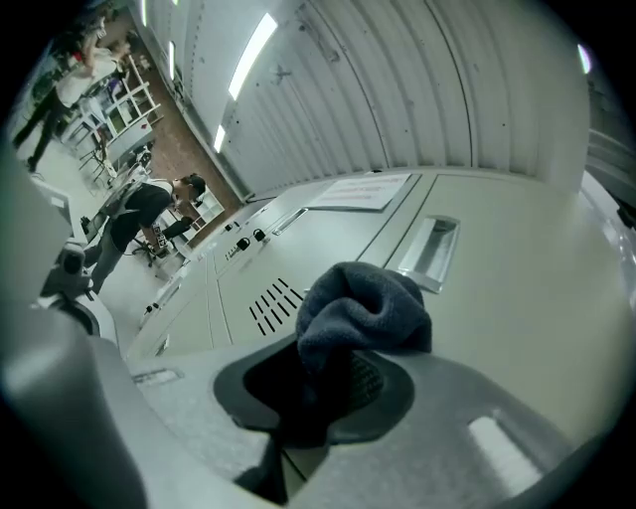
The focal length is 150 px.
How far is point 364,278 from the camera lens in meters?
0.088

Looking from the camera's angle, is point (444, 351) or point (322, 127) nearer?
point (444, 351)

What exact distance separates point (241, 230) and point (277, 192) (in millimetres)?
2876

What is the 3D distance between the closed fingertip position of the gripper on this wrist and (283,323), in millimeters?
56

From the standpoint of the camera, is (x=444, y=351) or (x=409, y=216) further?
(x=409, y=216)

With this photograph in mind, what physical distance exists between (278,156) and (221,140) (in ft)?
5.260

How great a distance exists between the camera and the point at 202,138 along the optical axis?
316.2 cm

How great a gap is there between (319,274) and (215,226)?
208.61 inches

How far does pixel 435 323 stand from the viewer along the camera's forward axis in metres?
0.088

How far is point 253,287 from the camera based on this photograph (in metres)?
0.221

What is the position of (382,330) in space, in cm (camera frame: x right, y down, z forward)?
(3.3, 3.9, 6.9)

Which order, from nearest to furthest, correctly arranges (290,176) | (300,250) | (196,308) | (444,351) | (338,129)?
(444,351), (300,250), (196,308), (338,129), (290,176)

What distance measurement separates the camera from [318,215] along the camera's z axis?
302mm

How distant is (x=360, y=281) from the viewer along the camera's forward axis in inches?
3.52

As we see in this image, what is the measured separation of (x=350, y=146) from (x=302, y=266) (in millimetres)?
1694

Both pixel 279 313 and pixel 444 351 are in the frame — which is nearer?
pixel 444 351

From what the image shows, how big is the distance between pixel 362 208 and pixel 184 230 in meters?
3.406

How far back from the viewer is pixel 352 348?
7.4 cm

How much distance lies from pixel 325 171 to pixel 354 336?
218.0 cm

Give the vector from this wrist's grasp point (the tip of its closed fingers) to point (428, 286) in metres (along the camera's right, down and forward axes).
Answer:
(0.101, -0.026, 0.003)

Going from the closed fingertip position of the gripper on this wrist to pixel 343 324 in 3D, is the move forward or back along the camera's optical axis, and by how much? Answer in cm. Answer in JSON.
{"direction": "back", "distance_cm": 2.8}

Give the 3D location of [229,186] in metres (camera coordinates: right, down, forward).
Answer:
(-2.906, -2.244, 4.227)

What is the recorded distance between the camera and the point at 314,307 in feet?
0.315

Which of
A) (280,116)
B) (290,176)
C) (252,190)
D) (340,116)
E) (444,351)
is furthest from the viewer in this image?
(252,190)

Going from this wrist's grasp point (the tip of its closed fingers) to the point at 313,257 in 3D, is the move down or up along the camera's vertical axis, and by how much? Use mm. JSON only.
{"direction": "up", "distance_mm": 49}

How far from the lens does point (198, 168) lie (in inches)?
138.15

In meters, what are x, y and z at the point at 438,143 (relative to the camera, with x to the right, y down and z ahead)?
(0.920, -0.855, 0.806)
